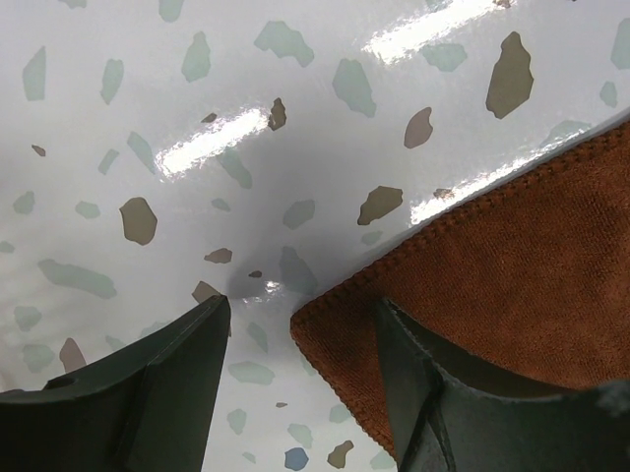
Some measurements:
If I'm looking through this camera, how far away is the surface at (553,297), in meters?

approx. 0.148 m

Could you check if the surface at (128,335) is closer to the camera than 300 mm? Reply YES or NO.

YES

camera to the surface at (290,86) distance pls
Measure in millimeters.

approx. 127 mm

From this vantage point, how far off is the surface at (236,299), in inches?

approx. 6.2 in

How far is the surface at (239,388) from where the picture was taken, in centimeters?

approx. 17.3 cm

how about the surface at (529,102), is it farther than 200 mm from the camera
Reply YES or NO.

NO

